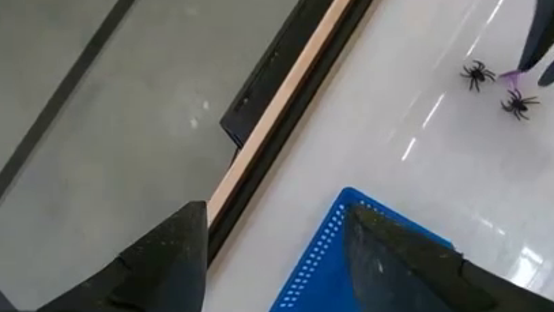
<question>Let me know the depth of the spot at pixel (507,263). [centimetres]</question>
<answer>Around 44.3 cm.</answer>
<question>Please compare the spot at pixel (213,175) and the spot at pixel (430,273) and say which is nearer to the camera.</question>
<answer>The spot at pixel (430,273) is nearer the lens.</answer>
<question>Could you check which is nearer to the camera, the spot at pixel (404,183) or the spot at pixel (211,85)?</question>
<answer>That's the spot at pixel (404,183).</answer>
<question>How far are the spot at pixel (404,183) and the spot at pixel (430,273) from each other (centimetres)?</question>
<answer>That's roughly 42.0 cm.</answer>
<question>What's the distance between the spot at pixel (507,263) and the spot at pixel (159,134) (centimetres)?</question>
<answer>They're about 124.2 cm apart.</answer>
<question>Between the spot at pixel (440,264) and the spot at pixel (213,175), how far is it (centimetres)?</question>
<answer>Estimated: 136.9 cm.</answer>
<question>Distance from camera to the spot at pixel (159,134) minus distance to the spot at pixel (440,264): what is it (centimetres)?</question>
<answer>Around 142.5 cm, I think.</answer>
